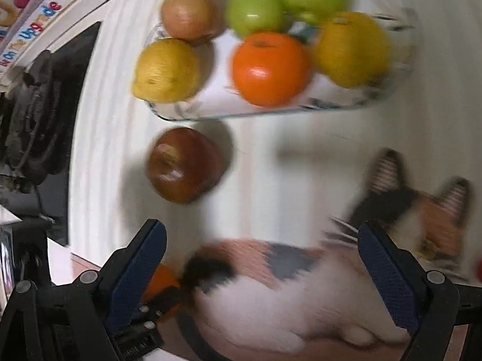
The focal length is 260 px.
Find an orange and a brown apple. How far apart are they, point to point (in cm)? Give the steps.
Orange: pixel (270, 64), depth: about 17.5 cm
Brown apple: pixel (186, 163), depth: about 19.3 cm
Offset across the image: about 9.4 cm
Depth offset = 19.3 - 17.5 = 1.8 cm
Distance = sqrt(offset across the image^2 + depth offset^2) = sqrt(9.4^2 + 1.8^2) = 9.6 cm
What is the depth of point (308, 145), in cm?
21.3
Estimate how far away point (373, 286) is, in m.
0.17
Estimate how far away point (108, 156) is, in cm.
30.1
